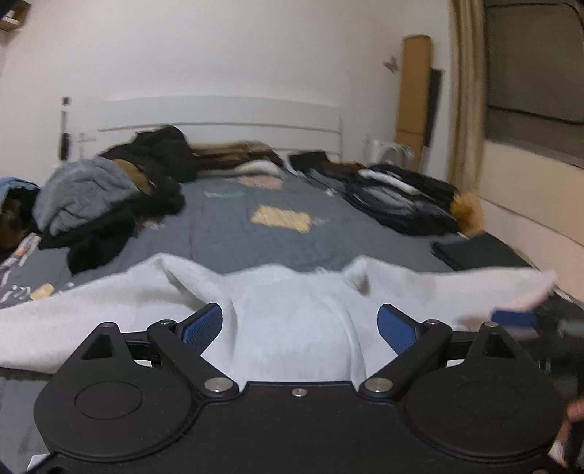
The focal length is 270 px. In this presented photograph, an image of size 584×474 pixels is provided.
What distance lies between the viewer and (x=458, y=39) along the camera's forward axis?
1227mm

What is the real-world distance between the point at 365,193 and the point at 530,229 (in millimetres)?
1078

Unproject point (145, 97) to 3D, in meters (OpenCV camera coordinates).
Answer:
(-1.001, -0.923, 1.382)

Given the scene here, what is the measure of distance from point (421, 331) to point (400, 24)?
8.918 ft

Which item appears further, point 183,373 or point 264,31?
point 264,31

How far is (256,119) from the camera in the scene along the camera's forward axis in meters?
1.707

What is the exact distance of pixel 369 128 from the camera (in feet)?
6.785

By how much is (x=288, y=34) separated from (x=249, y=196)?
54.19 inches

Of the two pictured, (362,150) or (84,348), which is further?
(362,150)

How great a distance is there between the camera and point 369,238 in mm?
817

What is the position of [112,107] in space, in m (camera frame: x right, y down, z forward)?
(-1.237, -0.873, 1.326)

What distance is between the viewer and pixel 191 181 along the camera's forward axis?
130.7 centimetres

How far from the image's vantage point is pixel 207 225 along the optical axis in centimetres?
78.9

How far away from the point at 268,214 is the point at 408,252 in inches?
19.04

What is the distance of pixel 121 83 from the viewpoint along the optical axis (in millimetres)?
1299

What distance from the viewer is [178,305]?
0.413m

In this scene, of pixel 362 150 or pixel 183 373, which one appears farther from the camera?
pixel 362 150
